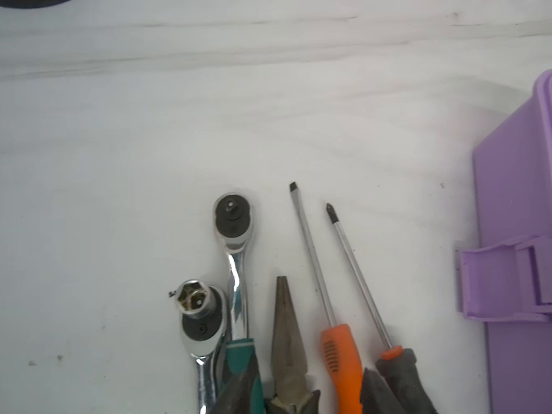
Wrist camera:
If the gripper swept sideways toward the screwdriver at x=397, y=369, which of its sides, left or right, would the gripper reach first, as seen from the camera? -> left
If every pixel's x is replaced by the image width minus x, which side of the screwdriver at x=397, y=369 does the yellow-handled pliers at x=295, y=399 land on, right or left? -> right
